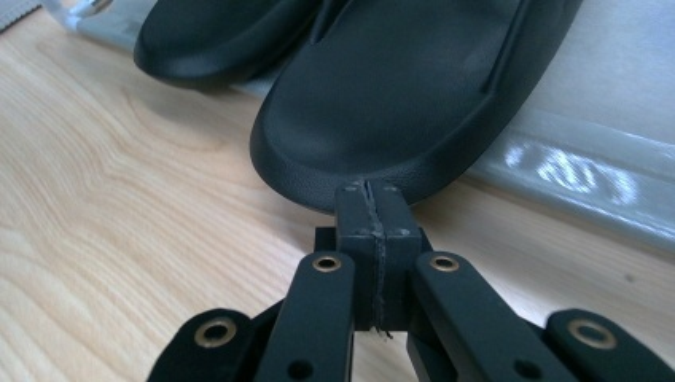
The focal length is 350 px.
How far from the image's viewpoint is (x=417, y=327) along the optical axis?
0.07 meters

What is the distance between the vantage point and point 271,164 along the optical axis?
12.2cm

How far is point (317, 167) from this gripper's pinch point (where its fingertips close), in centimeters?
2.0

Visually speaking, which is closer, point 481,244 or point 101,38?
point 481,244

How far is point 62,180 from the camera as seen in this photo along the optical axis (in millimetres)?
188

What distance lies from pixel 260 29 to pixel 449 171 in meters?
0.12

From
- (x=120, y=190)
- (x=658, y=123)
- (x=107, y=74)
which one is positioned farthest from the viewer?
(x=107, y=74)

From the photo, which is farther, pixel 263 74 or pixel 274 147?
pixel 263 74

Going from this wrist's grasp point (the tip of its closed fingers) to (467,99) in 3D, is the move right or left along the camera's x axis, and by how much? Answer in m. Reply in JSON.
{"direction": "right", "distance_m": 0.033}

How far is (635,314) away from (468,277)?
3.44 inches

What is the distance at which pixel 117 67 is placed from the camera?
23.4 cm

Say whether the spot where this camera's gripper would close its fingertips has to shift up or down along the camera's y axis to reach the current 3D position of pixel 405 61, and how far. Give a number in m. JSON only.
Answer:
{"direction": "up", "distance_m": 0.060}

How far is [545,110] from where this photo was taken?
0.15 meters

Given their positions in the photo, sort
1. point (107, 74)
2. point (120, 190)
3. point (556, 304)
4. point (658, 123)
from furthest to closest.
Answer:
point (107, 74) > point (120, 190) > point (658, 123) > point (556, 304)

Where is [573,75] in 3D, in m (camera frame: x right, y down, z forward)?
(0.111, -0.054, 0.160)

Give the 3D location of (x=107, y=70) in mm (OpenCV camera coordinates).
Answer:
(-156, -82, 234)

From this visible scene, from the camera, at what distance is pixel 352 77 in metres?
0.15

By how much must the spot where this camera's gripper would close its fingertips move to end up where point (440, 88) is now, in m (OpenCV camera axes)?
(0.028, -0.043, 0.010)

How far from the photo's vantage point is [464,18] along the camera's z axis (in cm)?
14.9

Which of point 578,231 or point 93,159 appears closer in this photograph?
point 578,231

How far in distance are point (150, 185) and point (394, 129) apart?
0.426 ft

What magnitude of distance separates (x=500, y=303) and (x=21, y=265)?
207 mm

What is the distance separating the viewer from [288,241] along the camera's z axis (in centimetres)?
14.7

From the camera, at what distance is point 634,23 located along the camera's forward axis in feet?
0.56

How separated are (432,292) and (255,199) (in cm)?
11.1

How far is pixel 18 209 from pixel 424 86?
0.21 metres

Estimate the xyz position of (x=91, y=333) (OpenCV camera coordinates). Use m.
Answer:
(-0.100, 0.058, 0.140)
